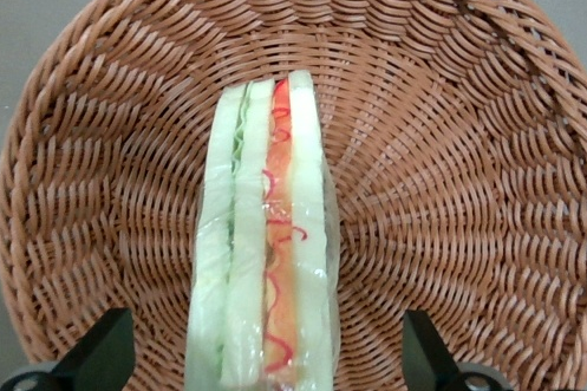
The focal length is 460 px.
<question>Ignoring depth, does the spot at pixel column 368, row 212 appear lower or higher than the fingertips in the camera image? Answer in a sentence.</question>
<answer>The spot at pixel column 368, row 212 is higher in the camera image.</answer>
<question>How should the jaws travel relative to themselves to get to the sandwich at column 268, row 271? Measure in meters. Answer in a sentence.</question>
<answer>The sandwich at column 268, row 271 is 0.001 m to the left, 0.018 m up and 0.000 m back.</answer>
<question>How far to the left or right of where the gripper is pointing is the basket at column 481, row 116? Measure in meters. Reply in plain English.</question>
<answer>Roughly 0.106 m to the right for the basket at column 481, row 116.</answer>
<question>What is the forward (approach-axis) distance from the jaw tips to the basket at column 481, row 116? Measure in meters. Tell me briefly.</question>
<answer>Roughly 0.090 m ahead of the tips.</answer>
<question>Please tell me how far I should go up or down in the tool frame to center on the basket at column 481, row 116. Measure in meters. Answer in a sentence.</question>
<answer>It's 0.067 m up.</answer>
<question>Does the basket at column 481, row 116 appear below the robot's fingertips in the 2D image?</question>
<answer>No.</answer>
